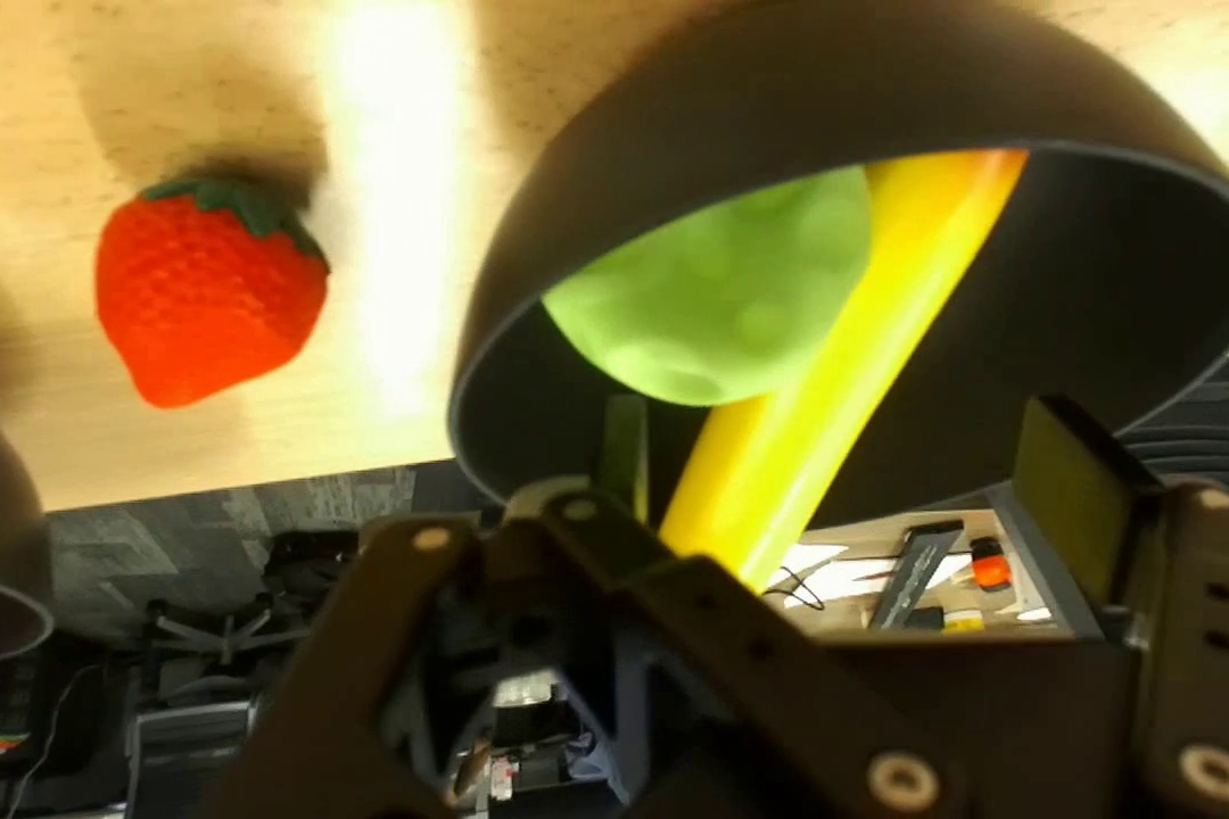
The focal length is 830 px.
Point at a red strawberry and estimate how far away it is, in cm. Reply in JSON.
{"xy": [209, 259], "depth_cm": 16.4}
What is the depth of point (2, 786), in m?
3.88
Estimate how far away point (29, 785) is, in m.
3.98
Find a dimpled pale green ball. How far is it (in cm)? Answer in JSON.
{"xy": [700, 311], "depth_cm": 14.6}
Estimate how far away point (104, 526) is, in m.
2.78
